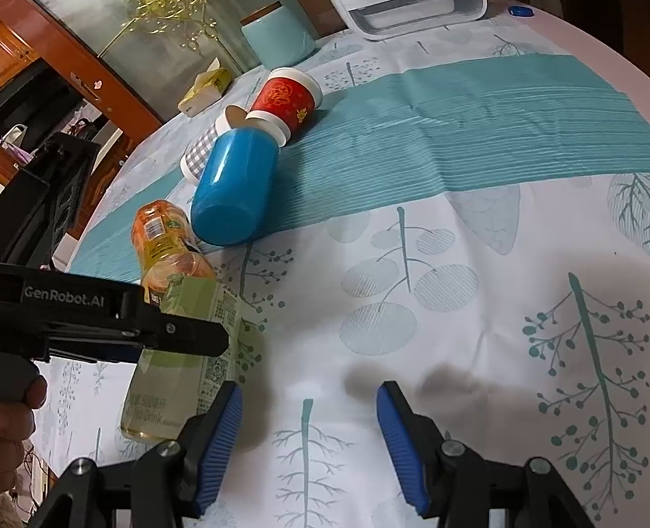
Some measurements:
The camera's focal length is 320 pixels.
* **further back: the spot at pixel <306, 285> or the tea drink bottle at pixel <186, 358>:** spot at pixel <306, 285>
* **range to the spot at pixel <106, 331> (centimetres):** 9.8
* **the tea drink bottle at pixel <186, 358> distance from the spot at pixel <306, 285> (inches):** 3.6
